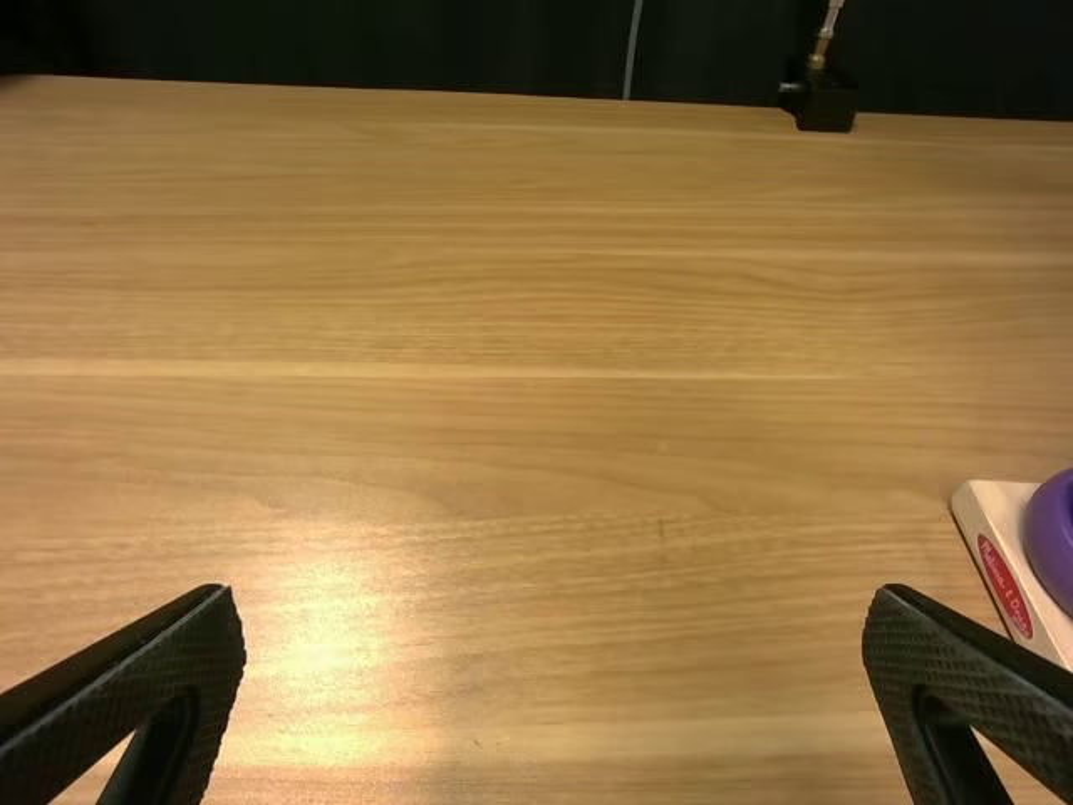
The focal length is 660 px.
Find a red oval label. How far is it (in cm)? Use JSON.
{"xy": [1008, 594], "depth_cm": 22.9}
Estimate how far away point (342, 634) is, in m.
0.213
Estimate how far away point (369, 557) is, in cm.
23.5
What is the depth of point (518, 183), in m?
0.447
